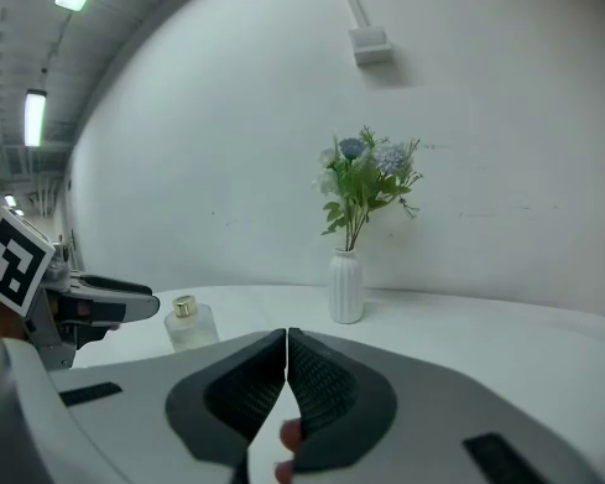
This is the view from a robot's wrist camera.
[request] Depth to pixel (x=287, y=250), please.
[reply] around 46.8 cm
[request] Do you see a bottle anywhere?
[reply] yes
[request] Which one is closer up, pixel (x=297, y=365) or pixel (x=309, y=312)?
[reply] pixel (x=297, y=365)
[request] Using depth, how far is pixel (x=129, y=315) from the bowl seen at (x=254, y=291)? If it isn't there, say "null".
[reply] null
